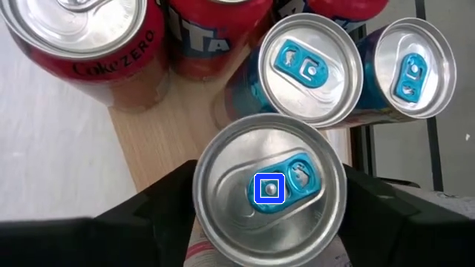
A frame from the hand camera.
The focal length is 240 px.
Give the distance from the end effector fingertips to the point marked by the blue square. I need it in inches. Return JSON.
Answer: {"answer_in": 1}
